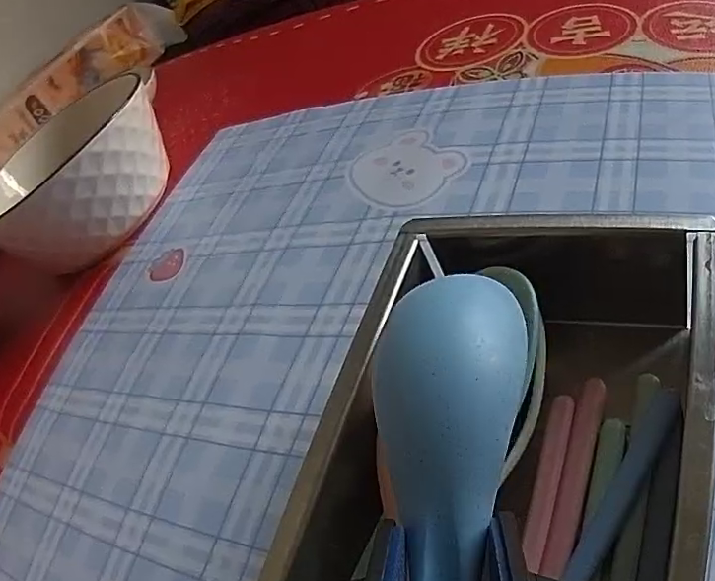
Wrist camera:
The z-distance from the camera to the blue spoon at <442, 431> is 12 centimeters.
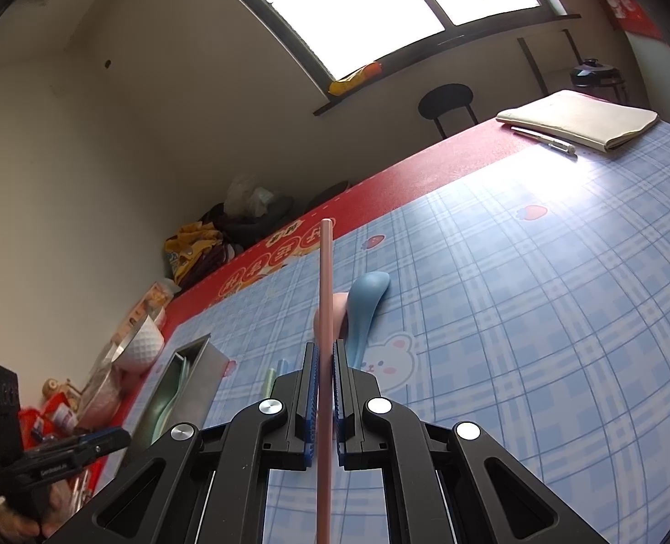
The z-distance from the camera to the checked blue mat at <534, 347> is 12 centimeters.
